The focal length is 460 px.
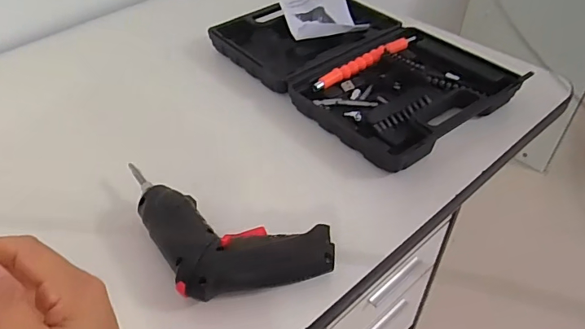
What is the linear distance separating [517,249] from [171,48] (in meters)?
1.212

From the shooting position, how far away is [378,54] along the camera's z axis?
0.581 meters

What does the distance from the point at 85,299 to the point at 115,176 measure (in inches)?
10.66

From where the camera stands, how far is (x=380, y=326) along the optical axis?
2.840ft

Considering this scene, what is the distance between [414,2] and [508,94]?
4.699 ft

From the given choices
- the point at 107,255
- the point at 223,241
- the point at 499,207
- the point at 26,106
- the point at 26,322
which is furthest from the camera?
the point at 499,207

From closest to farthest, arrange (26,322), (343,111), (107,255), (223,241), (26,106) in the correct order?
(26,322) < (223,241) < (107,255) < (343,111) < (26,106)

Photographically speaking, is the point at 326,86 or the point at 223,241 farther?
the point at 326,86

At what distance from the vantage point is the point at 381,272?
0.400 meters

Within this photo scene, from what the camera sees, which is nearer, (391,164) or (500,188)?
(391,164)

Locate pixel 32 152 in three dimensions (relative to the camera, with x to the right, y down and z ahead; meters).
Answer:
(-0.294, -0.013, 0.504)

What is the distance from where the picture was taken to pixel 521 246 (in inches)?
55.12

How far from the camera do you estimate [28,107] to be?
57.9 cm

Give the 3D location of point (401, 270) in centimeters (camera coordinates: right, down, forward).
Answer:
(18.3, 17.9, 78.2)

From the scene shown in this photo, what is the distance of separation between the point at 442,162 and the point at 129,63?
0.438 m

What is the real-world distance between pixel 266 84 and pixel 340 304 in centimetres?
29.9

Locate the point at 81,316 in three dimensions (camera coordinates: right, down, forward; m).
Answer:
(-0.098, 0.071, 0.208)

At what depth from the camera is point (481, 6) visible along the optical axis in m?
1.540

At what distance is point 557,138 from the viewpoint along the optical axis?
174.6cm

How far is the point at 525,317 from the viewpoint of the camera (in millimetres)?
1394

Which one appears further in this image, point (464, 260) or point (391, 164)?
point (464, 260)

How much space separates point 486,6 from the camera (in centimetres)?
152.0

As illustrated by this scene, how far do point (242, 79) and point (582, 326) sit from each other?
122.1cm
